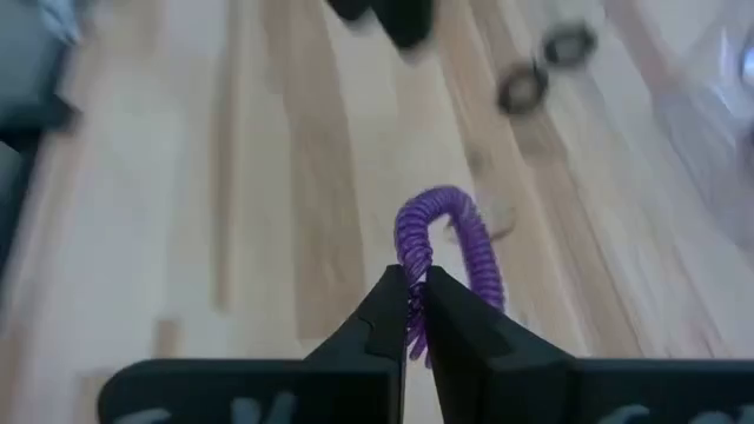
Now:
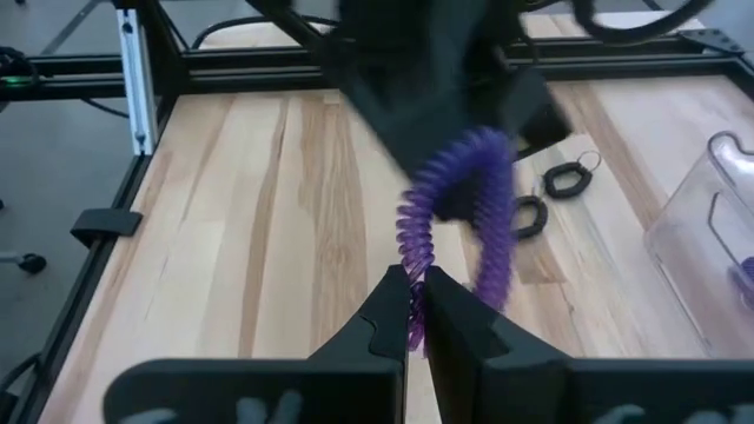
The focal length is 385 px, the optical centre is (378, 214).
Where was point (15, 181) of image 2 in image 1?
out of view
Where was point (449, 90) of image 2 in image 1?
moved
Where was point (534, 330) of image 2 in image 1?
[536, 205]
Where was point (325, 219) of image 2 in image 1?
[298, 101]
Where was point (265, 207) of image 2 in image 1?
[226, 91]
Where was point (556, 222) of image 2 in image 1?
[558, 91]
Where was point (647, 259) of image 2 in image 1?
[654, 127]
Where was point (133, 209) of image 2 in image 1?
[65, 100]
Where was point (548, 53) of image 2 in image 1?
out of view
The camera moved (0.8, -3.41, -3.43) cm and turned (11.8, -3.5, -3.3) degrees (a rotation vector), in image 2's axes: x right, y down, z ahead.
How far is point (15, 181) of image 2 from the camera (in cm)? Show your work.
In image 1: out of view, so can't triangulate
Depth by eye ≈ 146.5 cm
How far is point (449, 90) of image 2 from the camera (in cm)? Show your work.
In image 1: it moved, so can't triangulate
Depth by eye ≈ 13.3 cm
